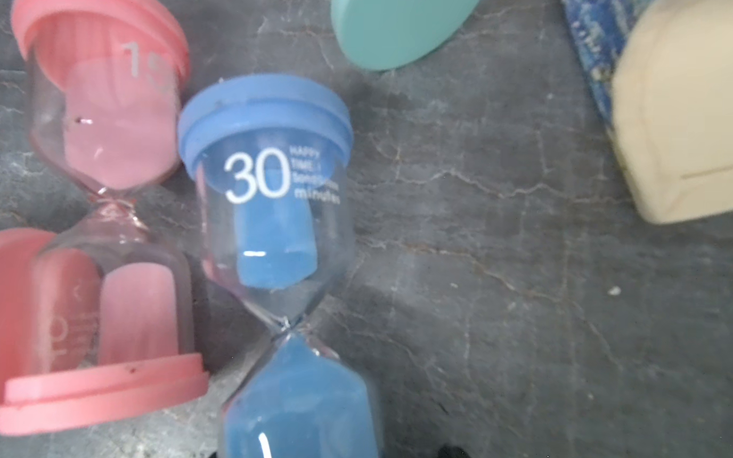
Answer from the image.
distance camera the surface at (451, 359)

around 101 millimetres

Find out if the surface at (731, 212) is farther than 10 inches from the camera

no

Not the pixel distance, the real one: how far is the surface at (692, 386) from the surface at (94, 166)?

around 168 millimetres

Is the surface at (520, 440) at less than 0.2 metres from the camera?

yes

